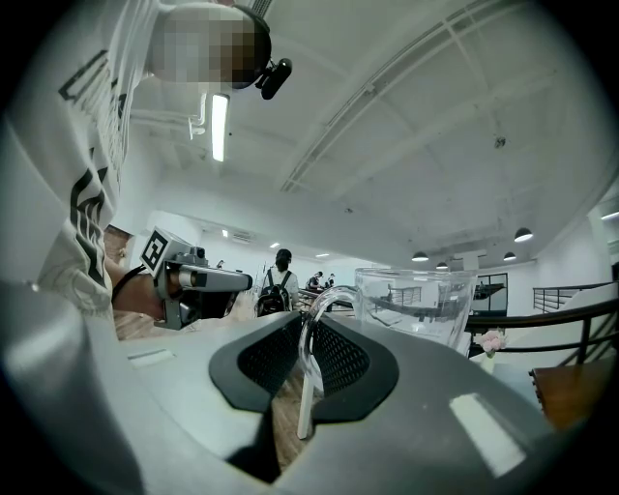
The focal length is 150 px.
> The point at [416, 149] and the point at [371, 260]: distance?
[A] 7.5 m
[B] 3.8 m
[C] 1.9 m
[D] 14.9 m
B
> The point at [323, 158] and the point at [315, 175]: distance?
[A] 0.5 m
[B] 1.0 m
A
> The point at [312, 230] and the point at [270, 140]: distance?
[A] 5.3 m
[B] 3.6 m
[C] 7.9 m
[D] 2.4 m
D
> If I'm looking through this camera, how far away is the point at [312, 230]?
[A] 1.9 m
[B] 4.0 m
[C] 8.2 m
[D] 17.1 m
B
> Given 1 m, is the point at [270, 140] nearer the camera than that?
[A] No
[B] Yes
A
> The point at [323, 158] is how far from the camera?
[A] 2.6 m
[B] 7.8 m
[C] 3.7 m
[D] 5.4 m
A
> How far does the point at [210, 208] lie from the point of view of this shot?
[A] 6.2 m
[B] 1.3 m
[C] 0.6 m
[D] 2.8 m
D
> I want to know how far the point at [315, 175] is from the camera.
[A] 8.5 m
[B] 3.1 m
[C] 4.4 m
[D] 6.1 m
B
